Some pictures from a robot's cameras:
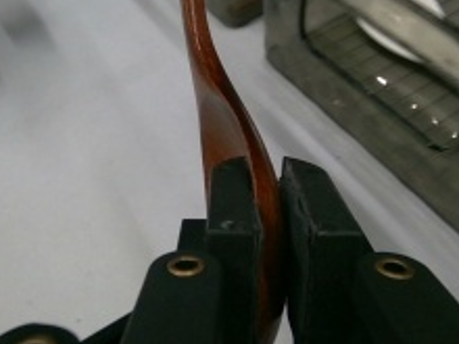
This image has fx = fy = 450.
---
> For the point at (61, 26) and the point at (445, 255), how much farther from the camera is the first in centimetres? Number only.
10
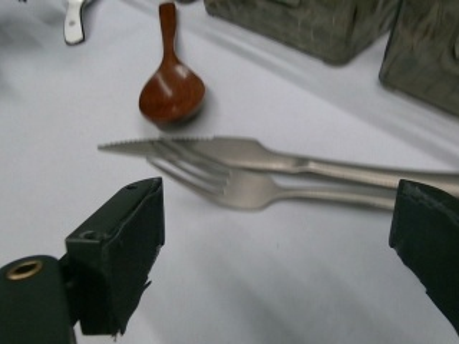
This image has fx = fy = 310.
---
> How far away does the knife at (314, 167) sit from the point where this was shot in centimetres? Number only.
15
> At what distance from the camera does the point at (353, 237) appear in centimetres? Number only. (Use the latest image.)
13
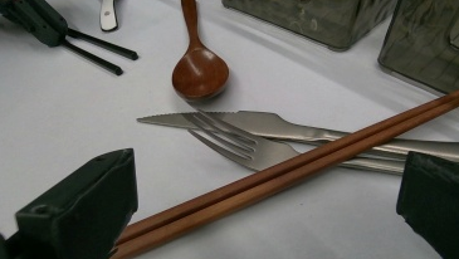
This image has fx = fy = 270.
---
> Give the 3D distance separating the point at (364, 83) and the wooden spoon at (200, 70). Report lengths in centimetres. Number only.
12
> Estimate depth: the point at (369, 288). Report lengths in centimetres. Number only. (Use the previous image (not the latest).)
12
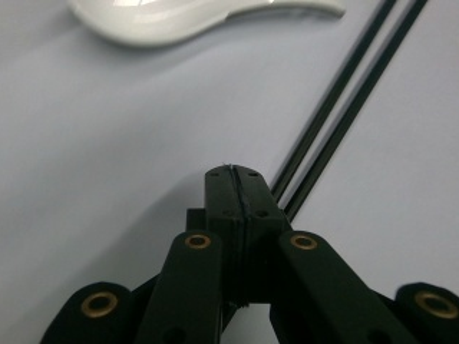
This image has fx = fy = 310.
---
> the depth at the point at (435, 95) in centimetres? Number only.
16
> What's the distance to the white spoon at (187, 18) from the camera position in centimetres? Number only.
14
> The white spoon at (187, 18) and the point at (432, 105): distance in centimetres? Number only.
12
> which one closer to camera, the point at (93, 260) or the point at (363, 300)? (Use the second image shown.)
point at (93, 260)
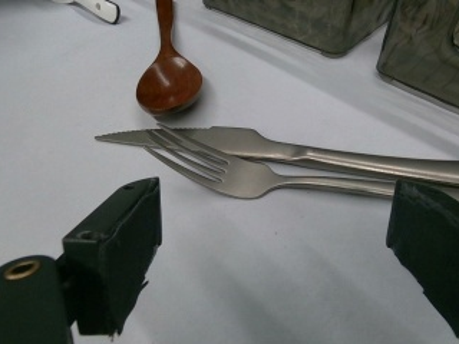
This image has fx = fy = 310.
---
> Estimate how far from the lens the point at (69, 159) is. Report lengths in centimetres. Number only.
18
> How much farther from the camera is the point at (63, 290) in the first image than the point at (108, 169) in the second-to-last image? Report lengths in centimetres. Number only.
6
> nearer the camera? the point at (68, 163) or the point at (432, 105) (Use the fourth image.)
point at (68, 163)
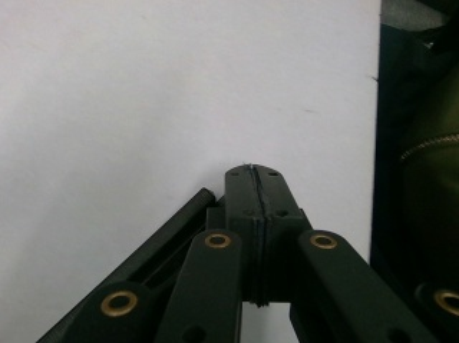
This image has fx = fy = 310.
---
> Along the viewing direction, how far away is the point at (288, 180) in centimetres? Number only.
12
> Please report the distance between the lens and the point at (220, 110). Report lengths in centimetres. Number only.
13
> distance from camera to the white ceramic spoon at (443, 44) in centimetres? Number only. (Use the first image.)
14
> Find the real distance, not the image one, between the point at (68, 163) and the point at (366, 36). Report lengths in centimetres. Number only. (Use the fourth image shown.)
16
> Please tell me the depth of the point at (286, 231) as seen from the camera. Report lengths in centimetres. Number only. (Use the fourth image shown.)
7
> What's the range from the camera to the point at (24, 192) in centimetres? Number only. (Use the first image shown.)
20
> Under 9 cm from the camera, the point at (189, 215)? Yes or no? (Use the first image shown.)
no
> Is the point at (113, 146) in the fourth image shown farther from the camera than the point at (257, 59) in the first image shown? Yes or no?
no
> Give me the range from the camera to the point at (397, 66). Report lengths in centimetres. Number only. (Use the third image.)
18
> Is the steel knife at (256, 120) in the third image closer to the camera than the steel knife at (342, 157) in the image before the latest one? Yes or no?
no
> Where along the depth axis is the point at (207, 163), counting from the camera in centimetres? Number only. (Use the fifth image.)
16
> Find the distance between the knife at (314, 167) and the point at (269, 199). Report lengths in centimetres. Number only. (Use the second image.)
3
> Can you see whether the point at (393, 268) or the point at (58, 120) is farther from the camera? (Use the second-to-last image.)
point at (58, 120)
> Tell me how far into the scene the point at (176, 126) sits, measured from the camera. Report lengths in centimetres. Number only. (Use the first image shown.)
22
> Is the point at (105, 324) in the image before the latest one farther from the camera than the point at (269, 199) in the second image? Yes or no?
no
